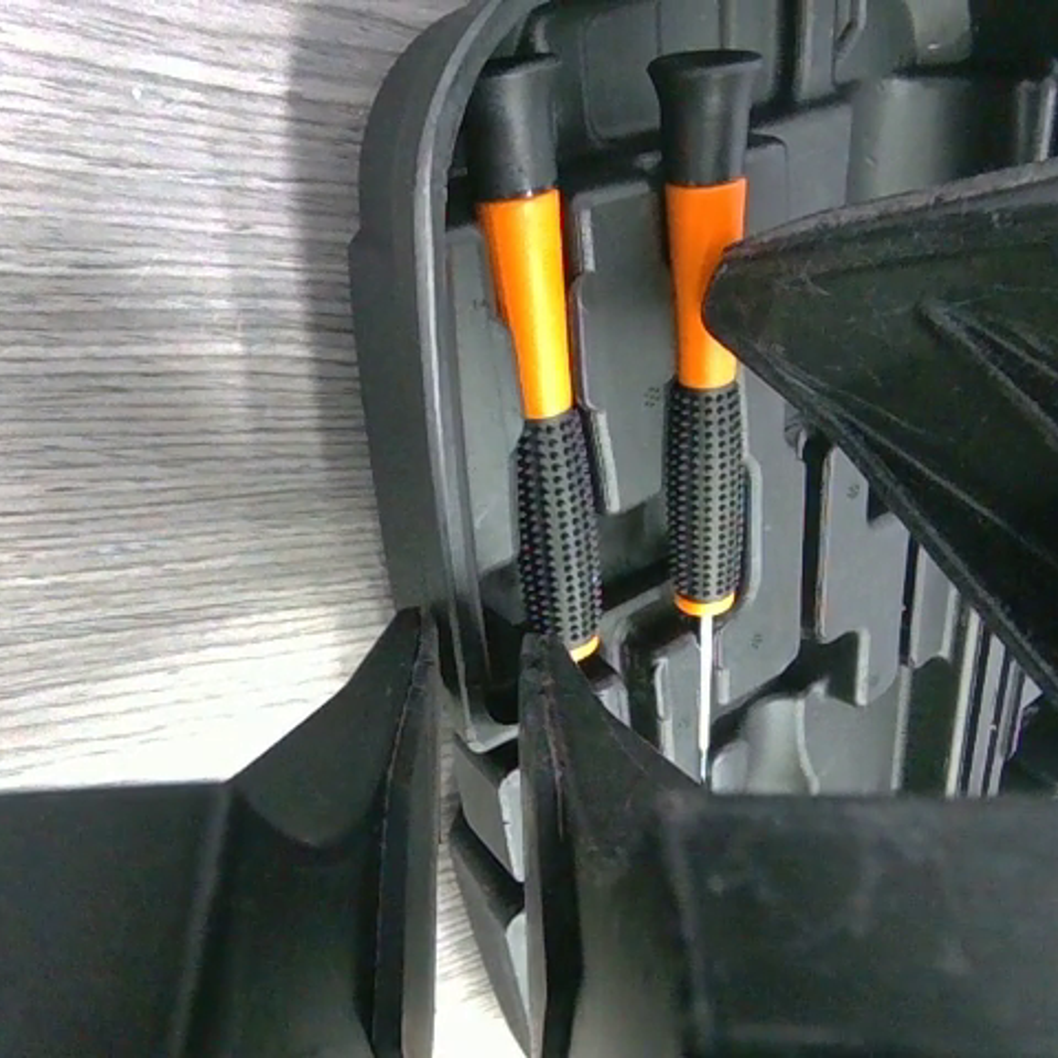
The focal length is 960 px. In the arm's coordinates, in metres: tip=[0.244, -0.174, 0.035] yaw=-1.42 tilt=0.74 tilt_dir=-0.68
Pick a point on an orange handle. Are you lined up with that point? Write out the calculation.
Orange handle: pixel (699, 208)
Spot straight below the gripper: (481, 648)
Offset right in the picture: about 0.033 m
Offset up in the picture: about 0.065 m
Picture right, in the arm's axes = (cos(yaw), sin(yaw)) = (cos(-1.42), sin(-1.42)) = (0.150, -0.989)
Picture up, in the arm's axes = (-sin(yaw), cos(yaw)) = (0.989, 0.150)
Move = offset right * picture right + offset up * picture up = 0.033 * (0.150, -0.989) + 0.065 * (0.989, 0.150) = (0.069, -0.023) m
Goal = tip + move = (0.244, -0.174) + (0.069, -0.023) = (0.313, -0.197) m
Length of the move = sqrt(0.069^2 + (-0.023)^2) = 0.073 m
Lined up (within 0.02 m)? 0.073 >= 0.02, so no
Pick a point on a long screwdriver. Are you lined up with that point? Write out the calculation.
Long screwdriver: pixel (512, 104)
Spot straight below the gripper: (481, 648)
Offset right in the picture: about 0.003 m
Offset up in the picture: about 0.077 m
Picture right, in the arm's axes = (cos(yaw), sin(yaw)) = (cos(-1.42), sin(-1.42)) = (0.150, -0.989)
Picture up, in the arm's axes = (-sin(yaw), cos(yaw)) = (0.989, 0.150)
Move = offset right * picture right + offset up * picture up = 0.003 * (0.150, -0.989) + 0.077 * (0.989, 0.150) = (0.077, 0.009) m
Goal = tip + move = (0.244, -0.174) + (0.077, 0.009) = (0.321, -0.165) m
Length of the move = sqrt(0.077^2 + 0.009^2) = 0.078 m
Lined up (within 0.02 m)? 0.078 >= 0.02, so no
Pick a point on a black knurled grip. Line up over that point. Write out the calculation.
Black knurled grip: pixel (558, 519)
Spot straight below the gripper: (481, 648)
Offset right in the picture: about 0.013 m
Offset up in the picture: about 0.019 m
Picture right, in the arm's axes = (cos(yaw), sin(yaw)) = (cos(-1.42), sin(-1.42)) = (0.150, -0.989)
Picture up, in the arm's axes = (-sin(yaw), cos(yaw)) = (0.989, 0.150)
Move = offset right * picture right + offset up * picture up = 0.013 * (0.150, -0.989) + 0.019 * (0.989, 0.150) = (0.021, -0.010) m
Goal = tip + move = (0.244, -0.174) + (0.021, -0.010) = (0.265, -0.184) m
Length of the move = sqrt(0.021^2 + (-0.010)^2) = 0.023 m
Lined up before moving (within 0.02 m)? 0.023 >= 0.02, so no
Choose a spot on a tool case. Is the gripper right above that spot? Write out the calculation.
Tool case: pixel (920, 93)
Spot straight below the gripper: (481, 648)
Offset right in the picture: about 0.105 m
Offset up in the picture: about 0.081 m
Picture right, in the arm's axes = (cos(yaw), sin(yaw)) = (cos(-1.42), sin(-1.42)) = (0.150, -0.989)
Picture up, in the arm's axes = (-sin(yaw), cos(yaw)) = (0.989, 0.150)
Move = offset right * picture right + offset up * picture up = 0.105 * (0.150, -0.989) + 0.081 * (0.989, 0.150) = (0.096, -0.092) m
Goal = tip + move = (0.244, -0.174) + (0.096, -0.092) = (0.340, -0.266) m
Length of the move = sqrt(0.096^2 + (-0.092)^2) = 0.133 m
Lined up (within 0.02 m)? 0.133 >= 0.02, so no
